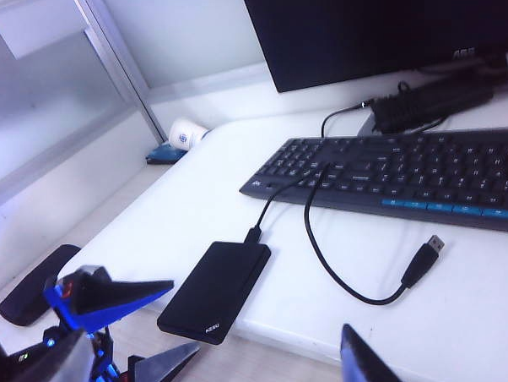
How big is the gap between the gripper tips and the keyboard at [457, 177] (mm)? Tell me briefly. Answer: The distance separating the keyboard from the fingertips is 355mm.
